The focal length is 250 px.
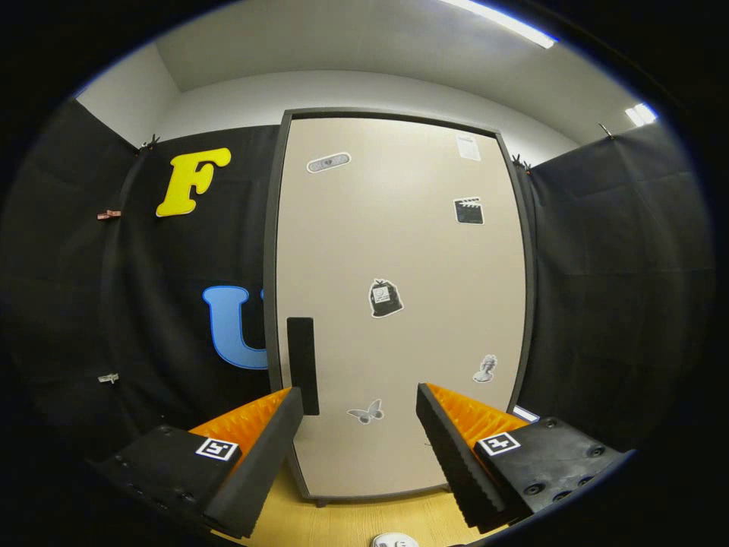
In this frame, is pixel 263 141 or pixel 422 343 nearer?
pixel 422 343

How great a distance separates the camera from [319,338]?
273 millimetres

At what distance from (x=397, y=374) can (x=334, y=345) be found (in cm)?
8.8

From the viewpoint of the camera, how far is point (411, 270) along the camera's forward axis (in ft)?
0.947

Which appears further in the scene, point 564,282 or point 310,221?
point 564,282

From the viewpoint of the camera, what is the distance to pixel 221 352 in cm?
64.2

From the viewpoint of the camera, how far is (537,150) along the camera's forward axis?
108.1 centimetres

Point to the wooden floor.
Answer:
(351, 520)

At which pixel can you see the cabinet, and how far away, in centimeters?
[279,229], 28.5 centimeters

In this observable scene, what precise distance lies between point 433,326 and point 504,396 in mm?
191

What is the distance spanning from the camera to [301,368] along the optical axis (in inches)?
10.49

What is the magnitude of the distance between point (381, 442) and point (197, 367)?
669 mm

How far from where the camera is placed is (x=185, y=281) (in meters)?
0.648

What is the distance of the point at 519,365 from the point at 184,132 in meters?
1.429

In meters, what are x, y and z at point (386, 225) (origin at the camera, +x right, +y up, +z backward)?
(0.026, 0.066, -0.292)

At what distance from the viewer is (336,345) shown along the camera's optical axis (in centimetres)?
27.4

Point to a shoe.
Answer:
[395, 540]

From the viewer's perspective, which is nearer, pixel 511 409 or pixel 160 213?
pixel 511 409

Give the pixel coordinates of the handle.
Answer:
(302, 365)

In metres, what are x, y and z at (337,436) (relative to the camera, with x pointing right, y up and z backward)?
(-0.034, -0.248, -0.263)

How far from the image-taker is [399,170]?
30.1 cm
